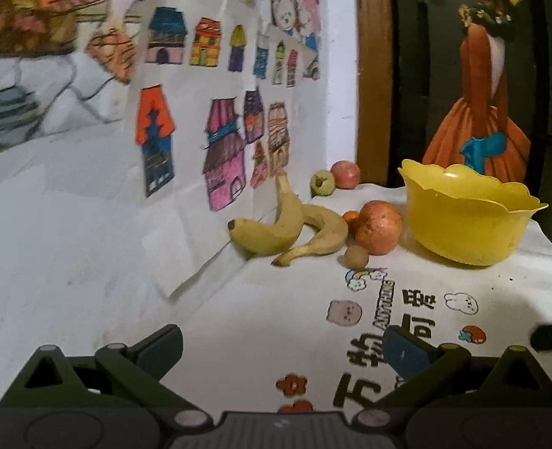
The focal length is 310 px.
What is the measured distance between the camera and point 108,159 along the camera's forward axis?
0.574 feet

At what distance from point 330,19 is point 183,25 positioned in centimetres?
54.1

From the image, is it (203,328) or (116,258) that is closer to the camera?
(116,258)

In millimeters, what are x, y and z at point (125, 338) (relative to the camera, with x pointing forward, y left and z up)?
(200, 112, -82)

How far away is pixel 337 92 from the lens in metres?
0.662

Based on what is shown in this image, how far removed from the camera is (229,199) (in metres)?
0.324

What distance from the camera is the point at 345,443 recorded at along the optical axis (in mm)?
46

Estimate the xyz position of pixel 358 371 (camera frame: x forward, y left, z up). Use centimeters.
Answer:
(20.7, -6.1, -10.8)

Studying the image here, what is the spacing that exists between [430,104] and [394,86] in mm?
137

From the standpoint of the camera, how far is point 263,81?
14.07 inches

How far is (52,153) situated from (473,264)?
0.421 metres

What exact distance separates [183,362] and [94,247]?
0.109m

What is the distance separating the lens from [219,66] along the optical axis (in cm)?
26.5

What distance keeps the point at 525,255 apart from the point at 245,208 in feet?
1.390

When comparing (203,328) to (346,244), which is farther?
(346,244)

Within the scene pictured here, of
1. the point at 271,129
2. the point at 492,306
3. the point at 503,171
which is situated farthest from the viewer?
the point at 503,171

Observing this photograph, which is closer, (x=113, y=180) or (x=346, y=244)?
(x=113, y=180)

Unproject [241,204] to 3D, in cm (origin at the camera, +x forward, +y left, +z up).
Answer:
(34.6, 3.8, 2.3)

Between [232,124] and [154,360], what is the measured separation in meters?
0.255

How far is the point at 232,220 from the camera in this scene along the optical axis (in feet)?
1.059

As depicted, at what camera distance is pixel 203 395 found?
18.6 cm

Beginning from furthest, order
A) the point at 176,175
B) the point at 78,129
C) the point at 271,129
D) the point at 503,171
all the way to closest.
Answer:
the point at 503,171, the point at 271,129, the point at 176,175, the point at 78,129

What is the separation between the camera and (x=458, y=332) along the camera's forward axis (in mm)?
238
